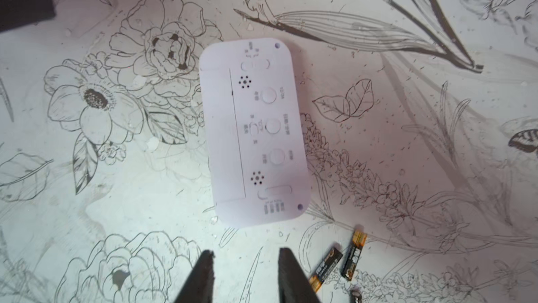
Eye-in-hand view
Determine whether the alarm is narrower than 0.031 meters. Answer in JSON.
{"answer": false}
What's the camera depth reading for the alarm? (in m) No need to be exact. Answer in JSON.
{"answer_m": 0.18}
